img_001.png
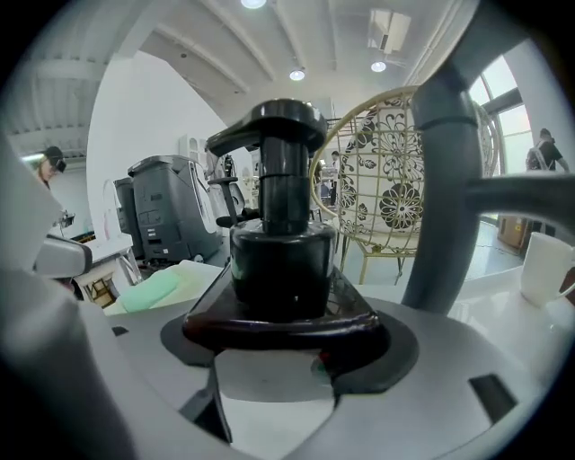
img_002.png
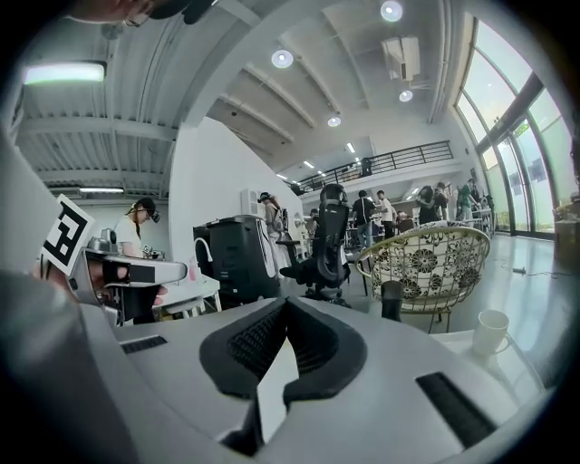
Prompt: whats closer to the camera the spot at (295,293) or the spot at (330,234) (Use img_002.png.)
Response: spot at (330,234)

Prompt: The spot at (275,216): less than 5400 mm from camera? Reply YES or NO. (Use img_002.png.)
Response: YES

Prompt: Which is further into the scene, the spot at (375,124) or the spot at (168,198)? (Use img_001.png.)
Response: spot at (168,198)

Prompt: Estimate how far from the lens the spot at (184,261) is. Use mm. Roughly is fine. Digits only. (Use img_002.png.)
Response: 1209

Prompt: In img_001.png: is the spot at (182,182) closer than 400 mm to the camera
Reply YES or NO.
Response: NO

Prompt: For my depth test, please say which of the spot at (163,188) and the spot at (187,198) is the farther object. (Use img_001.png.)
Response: spot at (187,198)

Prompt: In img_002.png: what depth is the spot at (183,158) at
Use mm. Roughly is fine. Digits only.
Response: 1260

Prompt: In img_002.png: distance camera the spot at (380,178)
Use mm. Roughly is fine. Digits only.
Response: 4363

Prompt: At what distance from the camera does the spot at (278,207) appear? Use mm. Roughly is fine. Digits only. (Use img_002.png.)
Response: 2343

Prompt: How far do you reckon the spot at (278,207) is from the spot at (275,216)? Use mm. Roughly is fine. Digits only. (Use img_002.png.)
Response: 205

